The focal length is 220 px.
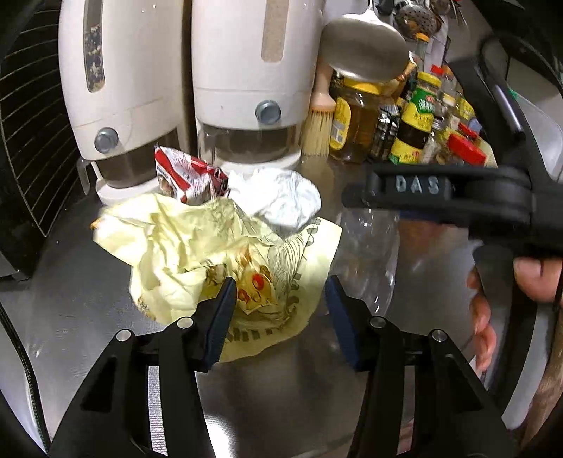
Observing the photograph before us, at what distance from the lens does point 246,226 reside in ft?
0.441

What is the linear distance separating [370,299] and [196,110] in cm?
28.3

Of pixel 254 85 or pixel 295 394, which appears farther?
pixel 254 85

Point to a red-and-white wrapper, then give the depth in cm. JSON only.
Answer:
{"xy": [187, 176], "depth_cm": 19.3}

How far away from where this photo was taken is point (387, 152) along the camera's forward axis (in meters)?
0.309

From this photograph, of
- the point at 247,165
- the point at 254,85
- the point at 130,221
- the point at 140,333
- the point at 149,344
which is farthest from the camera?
the point at 247,165

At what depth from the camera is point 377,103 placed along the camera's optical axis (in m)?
0.267

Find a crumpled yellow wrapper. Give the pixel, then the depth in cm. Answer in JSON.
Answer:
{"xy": [197, 261], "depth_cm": 11.4}

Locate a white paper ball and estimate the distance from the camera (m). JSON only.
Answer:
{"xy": [282, 201], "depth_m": 0.177}

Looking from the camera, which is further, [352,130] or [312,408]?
[352,130]

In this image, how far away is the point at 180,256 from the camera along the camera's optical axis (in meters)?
0.111

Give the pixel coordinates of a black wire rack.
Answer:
(31, 134)

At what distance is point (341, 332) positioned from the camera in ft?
0.262

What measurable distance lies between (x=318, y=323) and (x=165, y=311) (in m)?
0.110

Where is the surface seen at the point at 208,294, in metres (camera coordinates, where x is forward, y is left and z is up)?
(0.111, 0.040, -0.037)

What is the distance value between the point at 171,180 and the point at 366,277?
209mm

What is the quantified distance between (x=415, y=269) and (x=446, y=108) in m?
0.381

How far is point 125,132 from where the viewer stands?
0.161 m

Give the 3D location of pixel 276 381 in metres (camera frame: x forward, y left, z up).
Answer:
(0.120, 0.004, -0.104)

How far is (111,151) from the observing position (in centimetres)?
16.3

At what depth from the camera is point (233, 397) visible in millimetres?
108
